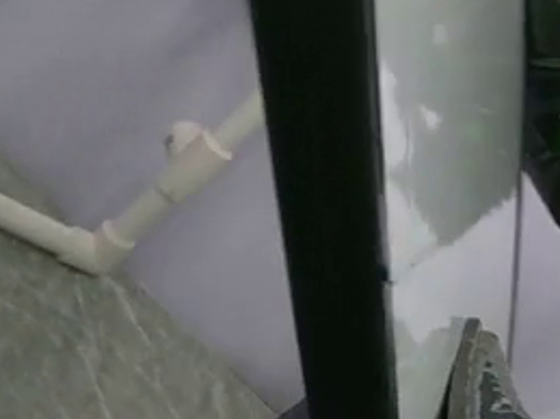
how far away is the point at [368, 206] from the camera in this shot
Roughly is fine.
6 centimetres.
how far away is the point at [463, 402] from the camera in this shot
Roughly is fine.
10 centimetres.
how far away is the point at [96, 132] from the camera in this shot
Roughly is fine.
97 centimetres.
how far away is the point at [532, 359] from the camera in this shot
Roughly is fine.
93 centimetres.
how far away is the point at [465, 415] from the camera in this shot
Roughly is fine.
10 centimetres.
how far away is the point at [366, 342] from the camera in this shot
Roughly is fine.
6 centimetres.
